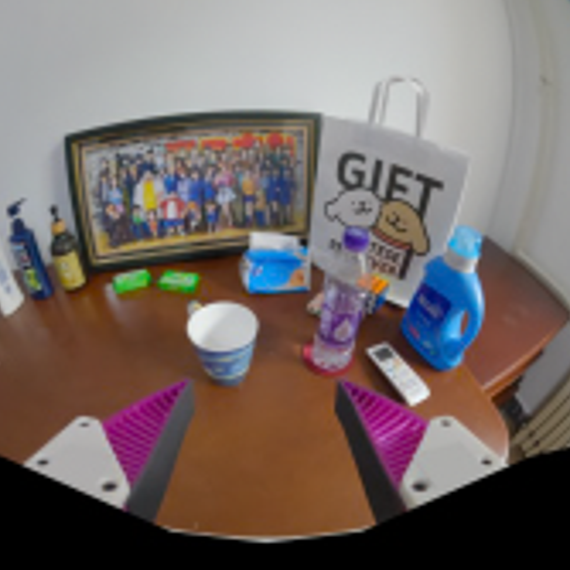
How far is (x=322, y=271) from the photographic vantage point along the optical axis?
2.305ft

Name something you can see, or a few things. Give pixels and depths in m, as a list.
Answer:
- pink label (339, 302): 0.376 m
- brown wooden table (261, 455): 0.351 m
- white GIFT bag (383, 192): 0.522 m
- blue detergent bottle (452, 295): 0.417 m
- white cup (223, 339): 0.433 m
- remote (397, 373): 0.453 m

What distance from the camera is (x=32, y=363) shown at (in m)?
0.392

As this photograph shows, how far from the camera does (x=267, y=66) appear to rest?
0.568m

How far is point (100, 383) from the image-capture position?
0.400 m

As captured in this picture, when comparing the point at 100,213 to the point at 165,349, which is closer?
the point at 165,349

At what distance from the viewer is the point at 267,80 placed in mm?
589

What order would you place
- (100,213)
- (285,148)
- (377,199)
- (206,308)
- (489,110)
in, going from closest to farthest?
(206,308) → (377,199) → (100,213) → (285,148) → (489,110)

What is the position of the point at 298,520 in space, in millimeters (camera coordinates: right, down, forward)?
(22, 290, 277)

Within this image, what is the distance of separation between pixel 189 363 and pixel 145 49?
673mm

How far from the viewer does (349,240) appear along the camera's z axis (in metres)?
0.336

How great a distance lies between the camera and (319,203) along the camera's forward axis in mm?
624

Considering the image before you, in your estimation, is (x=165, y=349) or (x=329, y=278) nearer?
(x=329, y=278)

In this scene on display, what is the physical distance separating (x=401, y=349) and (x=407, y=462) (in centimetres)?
48.0

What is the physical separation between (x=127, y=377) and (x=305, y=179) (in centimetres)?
59.4

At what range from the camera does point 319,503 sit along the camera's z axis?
0.297 metres

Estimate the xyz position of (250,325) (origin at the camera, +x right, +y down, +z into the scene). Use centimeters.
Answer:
(-4.7, 5.7, 40.8)

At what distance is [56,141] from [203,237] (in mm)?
459
